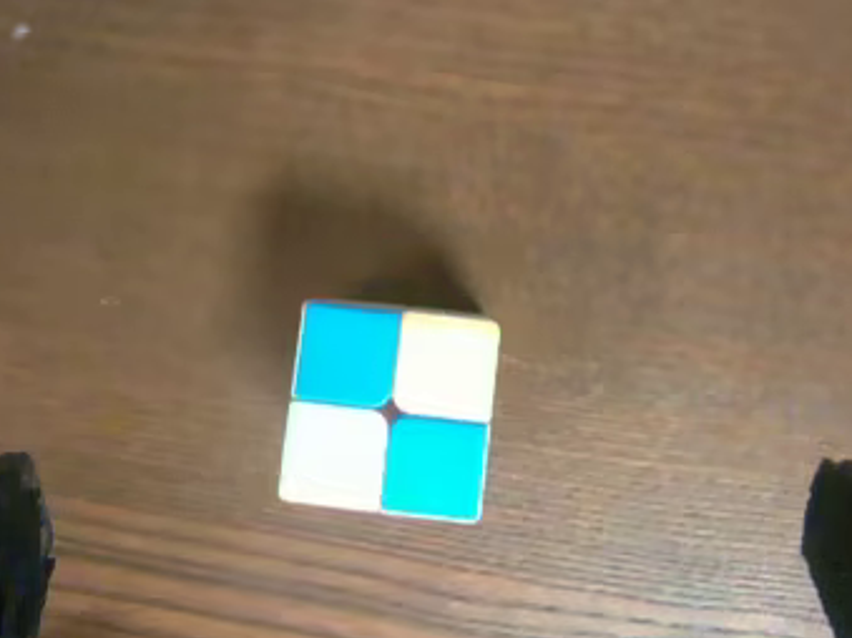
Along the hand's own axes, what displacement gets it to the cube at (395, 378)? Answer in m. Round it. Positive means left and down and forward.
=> 0.01, 0.05, 0.09
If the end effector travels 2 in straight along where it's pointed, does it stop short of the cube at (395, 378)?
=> yes
